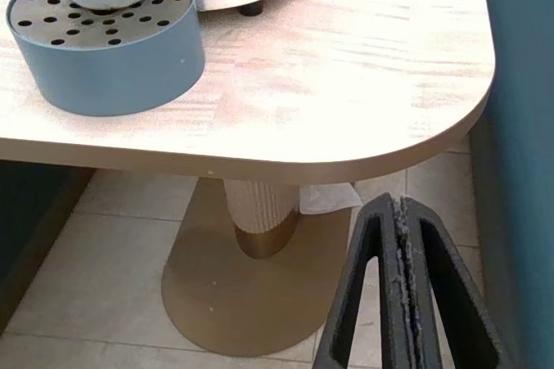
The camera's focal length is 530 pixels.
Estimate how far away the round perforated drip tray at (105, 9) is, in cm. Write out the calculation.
True size ≈ 11.7 cm
Endpoints: (9, 15), (189, 5)
Size in the image = √((189 − 9)² + (15 − 5)²) = 180 px
Depth = focal length × true size / size in the image = 530 × 11.7 / 180 = 34.5 cm
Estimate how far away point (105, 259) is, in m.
1.140
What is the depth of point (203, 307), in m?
1.087
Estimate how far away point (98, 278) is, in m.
1.109
